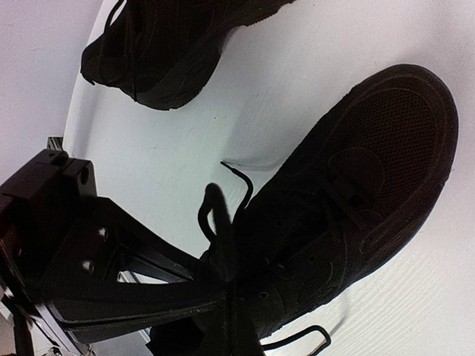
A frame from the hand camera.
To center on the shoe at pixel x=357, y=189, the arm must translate right.
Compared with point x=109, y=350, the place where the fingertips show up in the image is higher.
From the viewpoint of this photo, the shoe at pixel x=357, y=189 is 11.5 centimeters away.
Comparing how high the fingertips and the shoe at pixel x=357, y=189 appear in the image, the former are lower.
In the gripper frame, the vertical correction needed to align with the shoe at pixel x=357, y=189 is 3.2 centimeters up.
